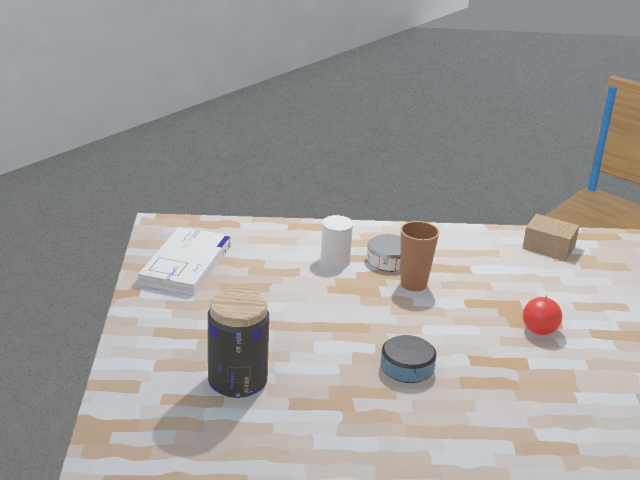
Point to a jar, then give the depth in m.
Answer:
(238, 342), 1.382 m

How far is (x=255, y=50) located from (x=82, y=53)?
3.706 feet

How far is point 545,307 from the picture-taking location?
1588 mm

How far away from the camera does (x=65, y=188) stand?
403.7 cm

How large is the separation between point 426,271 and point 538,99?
3.72 meters

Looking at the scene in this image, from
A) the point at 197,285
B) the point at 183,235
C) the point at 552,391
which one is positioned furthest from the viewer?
the point at 183,235

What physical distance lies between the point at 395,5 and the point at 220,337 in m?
4.87

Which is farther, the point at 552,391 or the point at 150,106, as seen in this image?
the point at 150,106

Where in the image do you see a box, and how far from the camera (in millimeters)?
(184, 261), 1720 millimeters

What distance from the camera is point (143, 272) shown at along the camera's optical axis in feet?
5.52

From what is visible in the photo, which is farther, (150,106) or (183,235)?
(150,106)

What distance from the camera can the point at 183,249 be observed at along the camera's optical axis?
69.11 inches

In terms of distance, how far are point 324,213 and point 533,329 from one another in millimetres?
2398

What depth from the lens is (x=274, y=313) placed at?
163.5 centimetres

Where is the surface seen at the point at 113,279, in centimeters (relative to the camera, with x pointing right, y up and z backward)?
(-73.0, -14.0, -345.2)

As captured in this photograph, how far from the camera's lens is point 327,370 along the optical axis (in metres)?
1.51

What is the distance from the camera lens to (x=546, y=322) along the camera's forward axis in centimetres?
158.4

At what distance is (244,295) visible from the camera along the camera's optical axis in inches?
55.91

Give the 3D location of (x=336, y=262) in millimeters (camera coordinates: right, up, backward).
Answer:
(30, -41, -1761)
